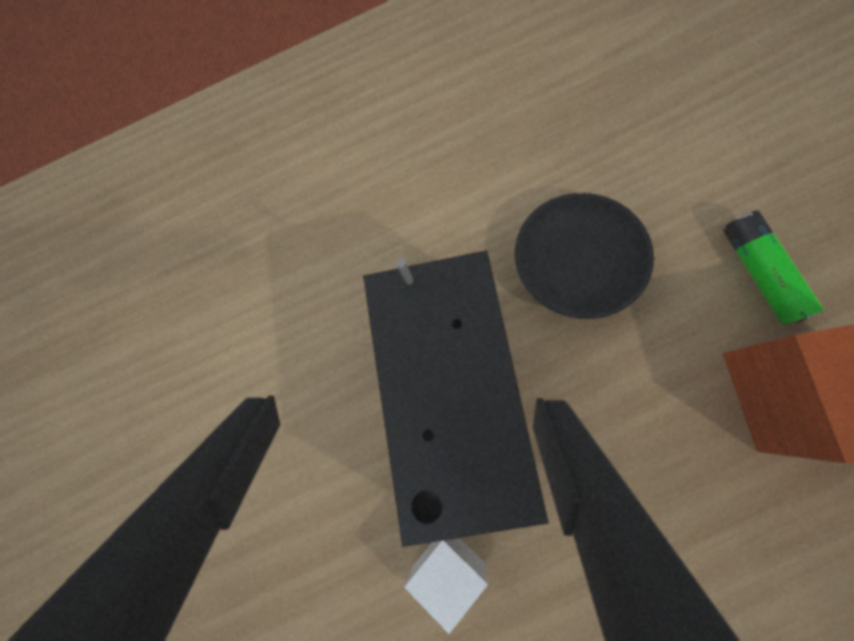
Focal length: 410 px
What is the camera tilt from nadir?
~14 degrees.

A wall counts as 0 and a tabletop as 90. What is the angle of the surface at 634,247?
~44 degrees.

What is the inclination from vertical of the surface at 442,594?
~90 degrees.

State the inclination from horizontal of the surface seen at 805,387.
~90 degrees.

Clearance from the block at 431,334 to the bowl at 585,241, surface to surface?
~2 cm.

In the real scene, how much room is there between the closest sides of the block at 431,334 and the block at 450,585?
~1 cm.

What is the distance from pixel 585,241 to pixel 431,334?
~14 cm.

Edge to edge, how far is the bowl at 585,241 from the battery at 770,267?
~5 cm.

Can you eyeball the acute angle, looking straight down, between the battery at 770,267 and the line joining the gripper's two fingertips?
~69 degrees.

